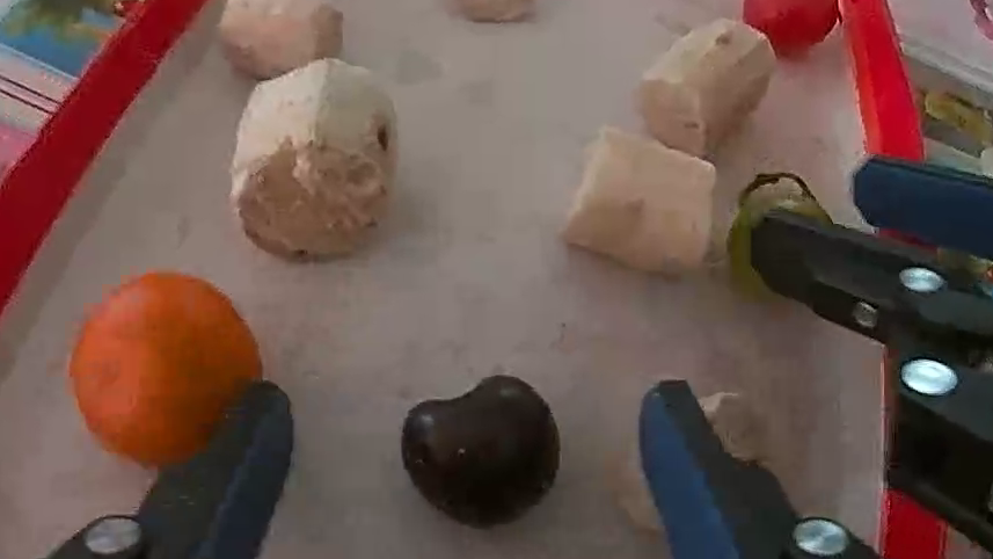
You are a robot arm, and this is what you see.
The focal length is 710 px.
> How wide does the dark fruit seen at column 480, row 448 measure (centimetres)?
A gripper closing on the dark fruit seen at column 480, row 448 needs an opening of about 2.8 centimetres.
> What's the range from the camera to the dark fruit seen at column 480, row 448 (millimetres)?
The camera is separated from the dark fruit seen at column 480, row 448 by 116 millimetres.
